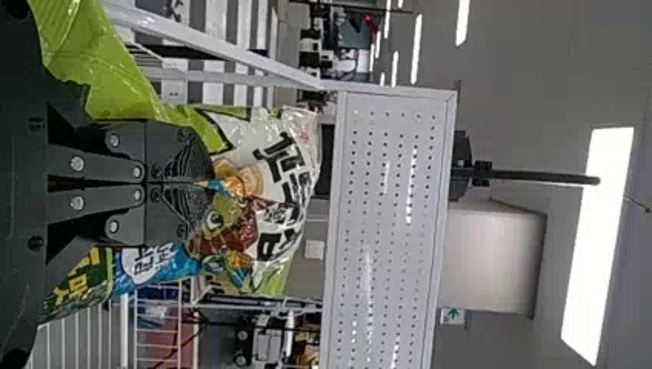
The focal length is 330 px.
Work out how far the point at <380, 149> is from the point at <405, 185>. (in centimetres) A rough figure will do. Leave out the unit. 7
For this image, determine the depth of the point at <342, 202>. (in centimetres) A rough figure will do. Leave out the unit. 55
How far off is the point at <402, 145> from whoever took this picture? (in centimetres) A rough figure will do. Leave out the unit. 54
Next, the distance between the point at <439, 128> and the point at <342, 202>. (in centimetres) A rough figure will do. Leave out the unit. 20
What's the distance to the point at <439, 128> from the camera position? (in centimetres) A rough figure will do. Leave out the unit. 54
